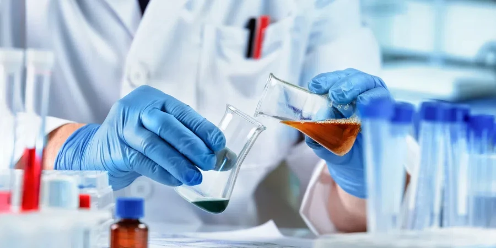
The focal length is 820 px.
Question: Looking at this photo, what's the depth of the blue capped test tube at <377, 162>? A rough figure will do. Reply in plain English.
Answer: From the lens, the blue capped test tube at <377, 162> is about 612 mm away.

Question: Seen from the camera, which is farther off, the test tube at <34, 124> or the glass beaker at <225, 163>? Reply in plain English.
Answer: Between the test tube at <34, 124> and the glass beaker at <225, 163>, the greater distance from the camera belongs to the glass beaker.

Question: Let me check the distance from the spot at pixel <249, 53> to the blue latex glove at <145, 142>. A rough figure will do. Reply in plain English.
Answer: The real-world distance between the spot at pixel <249, 53> and the blue latex glove at <145, 142> is approximately 355 mm.

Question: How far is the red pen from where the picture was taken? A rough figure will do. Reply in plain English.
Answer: The red pen has a depth from the camera of 1097 mm.

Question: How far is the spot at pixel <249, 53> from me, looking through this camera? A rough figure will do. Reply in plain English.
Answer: The spot at pixel <249, 53> appears at a camera distance of 1102 mm.

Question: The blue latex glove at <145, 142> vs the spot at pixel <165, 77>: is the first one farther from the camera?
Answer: no

